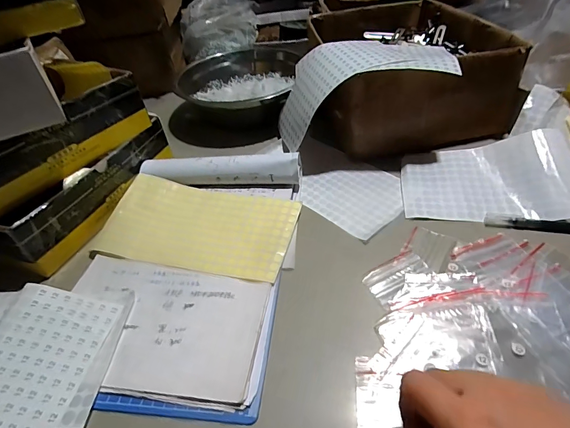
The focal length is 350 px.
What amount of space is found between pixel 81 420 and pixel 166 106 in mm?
577

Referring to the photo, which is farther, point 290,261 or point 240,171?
point 240,171

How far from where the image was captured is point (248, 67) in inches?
25.75

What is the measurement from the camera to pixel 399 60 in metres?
0.437

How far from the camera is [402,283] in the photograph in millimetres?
346

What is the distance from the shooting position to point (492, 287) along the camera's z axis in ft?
1.085

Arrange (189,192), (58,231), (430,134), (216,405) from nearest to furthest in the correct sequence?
(216,405), (58,231), (189,192), (430,134)

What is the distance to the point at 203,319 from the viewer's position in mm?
334

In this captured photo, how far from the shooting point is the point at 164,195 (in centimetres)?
46.0

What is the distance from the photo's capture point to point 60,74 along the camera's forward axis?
0.512 m

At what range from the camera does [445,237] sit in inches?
15.05

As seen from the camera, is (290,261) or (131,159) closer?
(290,261)

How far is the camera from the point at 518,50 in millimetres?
446

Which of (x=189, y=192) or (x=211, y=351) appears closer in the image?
(x=211, y=351)

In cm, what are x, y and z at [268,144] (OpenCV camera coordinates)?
(-2.6, -10.9, 55.2)

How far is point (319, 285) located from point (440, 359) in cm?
12.8

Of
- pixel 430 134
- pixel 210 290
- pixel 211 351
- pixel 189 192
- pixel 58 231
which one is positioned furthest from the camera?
pixel 430 134

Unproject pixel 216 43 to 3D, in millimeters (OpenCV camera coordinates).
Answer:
(-150, -376, 774)

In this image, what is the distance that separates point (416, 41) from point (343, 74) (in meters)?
0.282

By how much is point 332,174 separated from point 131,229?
10.66 inches

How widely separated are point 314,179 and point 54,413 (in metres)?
0.365

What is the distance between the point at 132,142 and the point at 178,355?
294 mm

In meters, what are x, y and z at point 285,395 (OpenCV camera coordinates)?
(0.001, 0.147, 0.283)
